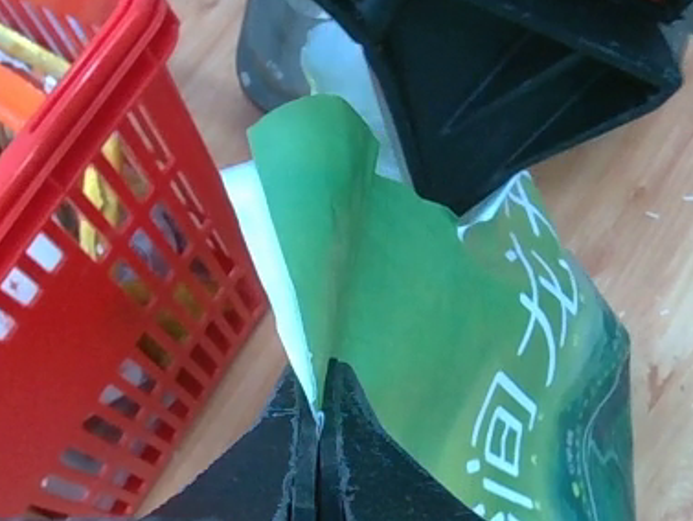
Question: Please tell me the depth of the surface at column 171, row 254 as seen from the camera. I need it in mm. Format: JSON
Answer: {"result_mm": 361}

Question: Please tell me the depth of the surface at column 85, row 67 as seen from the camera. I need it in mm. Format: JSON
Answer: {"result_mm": 262}

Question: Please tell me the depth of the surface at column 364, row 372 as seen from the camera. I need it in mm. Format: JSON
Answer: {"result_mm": 159}

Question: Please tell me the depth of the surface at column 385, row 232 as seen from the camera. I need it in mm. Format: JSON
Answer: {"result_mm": 174}

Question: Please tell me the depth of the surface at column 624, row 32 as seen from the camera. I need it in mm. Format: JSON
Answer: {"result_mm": 156}

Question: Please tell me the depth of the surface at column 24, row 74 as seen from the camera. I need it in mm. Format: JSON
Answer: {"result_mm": 379}

